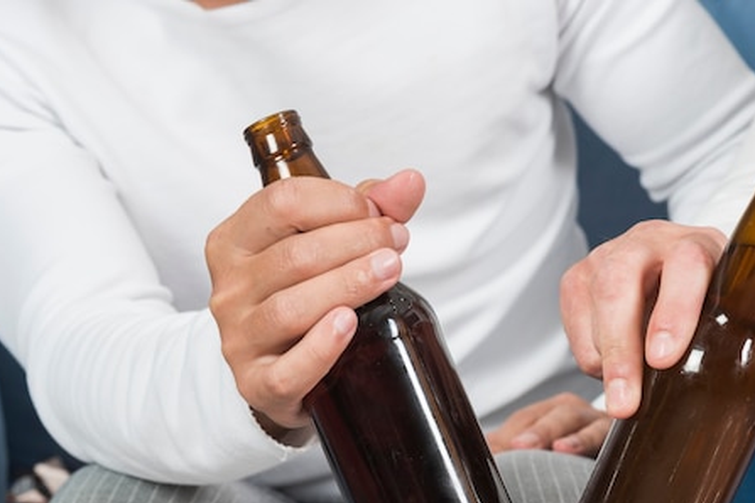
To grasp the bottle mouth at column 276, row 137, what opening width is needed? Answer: 2.7 cm
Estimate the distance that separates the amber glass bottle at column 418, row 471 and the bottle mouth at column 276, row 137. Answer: 16.5 cm
